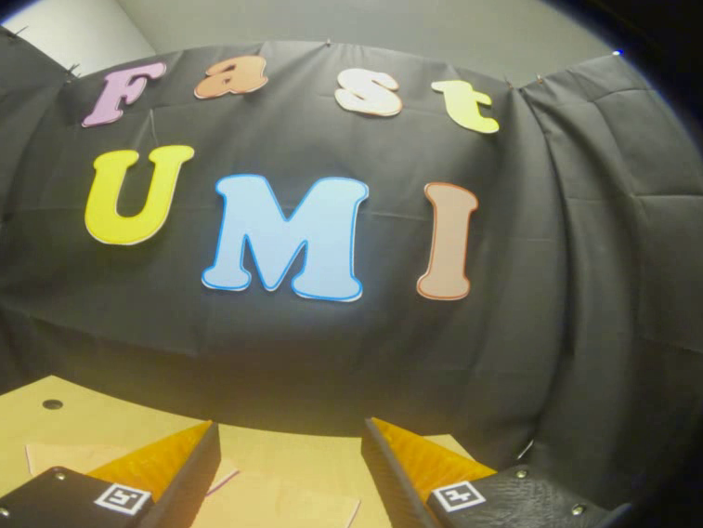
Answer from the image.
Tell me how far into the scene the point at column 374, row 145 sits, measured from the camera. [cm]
67.9 centimeters
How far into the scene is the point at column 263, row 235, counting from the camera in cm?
61.1 centimeters
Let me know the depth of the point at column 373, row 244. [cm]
64.3 centimeters
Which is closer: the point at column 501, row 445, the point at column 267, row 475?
the point at column 267, row 475
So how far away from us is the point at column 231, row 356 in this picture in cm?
56.9 centimeters
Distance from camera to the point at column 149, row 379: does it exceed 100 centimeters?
no
